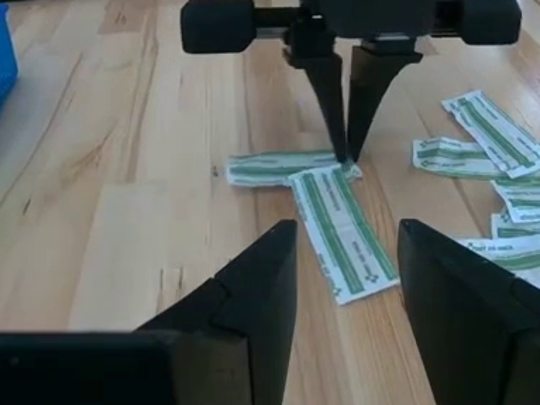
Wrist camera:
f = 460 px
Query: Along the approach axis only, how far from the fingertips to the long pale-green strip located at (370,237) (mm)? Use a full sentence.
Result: In the pointing direction, the distance still to close between the jaws and the long pale-green strip located at (370,237) is 126 mm.
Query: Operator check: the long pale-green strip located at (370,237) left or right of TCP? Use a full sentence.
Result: Horizontally, the long pale-green strip located at (370,237) is offset from the gripper to the right.
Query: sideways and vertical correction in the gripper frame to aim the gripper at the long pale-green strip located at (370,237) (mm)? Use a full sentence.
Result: To center the long pale-green strip located at (370,237) on the tool axis, the gripper moves 23 mm right and 69 mm down.
